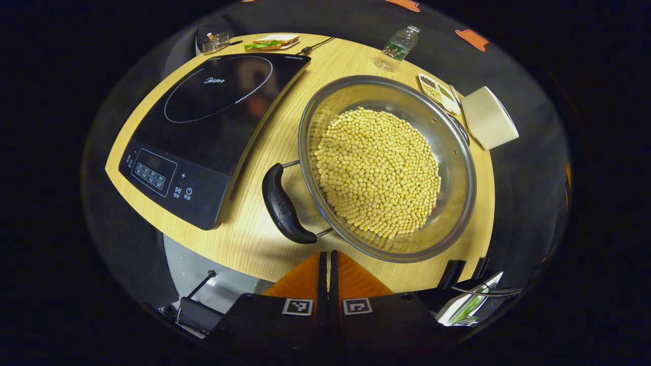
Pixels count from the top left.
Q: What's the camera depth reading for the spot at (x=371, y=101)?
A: approximately 0.218 metres
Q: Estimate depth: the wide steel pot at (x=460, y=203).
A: approximately 0.185 metres
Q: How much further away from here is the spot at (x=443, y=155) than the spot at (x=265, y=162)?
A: approximately 0.032 metres
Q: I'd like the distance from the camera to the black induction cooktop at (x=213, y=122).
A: approximately 0.146 metres
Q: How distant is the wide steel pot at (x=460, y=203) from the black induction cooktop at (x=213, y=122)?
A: approximately 0.368 metres
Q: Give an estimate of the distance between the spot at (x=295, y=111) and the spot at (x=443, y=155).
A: approximately 0.259 metres
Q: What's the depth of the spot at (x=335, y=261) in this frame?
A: approximately 0.116 metres
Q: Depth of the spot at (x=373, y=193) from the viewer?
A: approximately 0.196 metres
